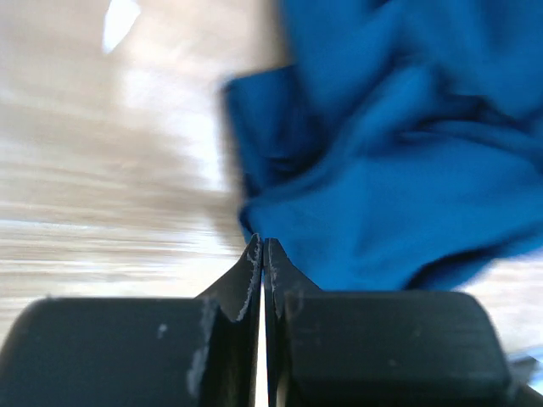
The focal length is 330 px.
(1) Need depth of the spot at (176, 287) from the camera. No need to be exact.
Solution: Looks like 17 centimetres.
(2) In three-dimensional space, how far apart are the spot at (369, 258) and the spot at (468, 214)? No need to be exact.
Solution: I get 6 centimetres.
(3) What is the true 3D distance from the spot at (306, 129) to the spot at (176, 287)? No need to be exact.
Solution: Just about 11 centimetres.
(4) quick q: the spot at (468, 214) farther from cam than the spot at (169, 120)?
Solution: yes
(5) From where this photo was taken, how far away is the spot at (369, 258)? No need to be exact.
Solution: It's about 19 centimetres away.
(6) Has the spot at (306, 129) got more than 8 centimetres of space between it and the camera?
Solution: yes
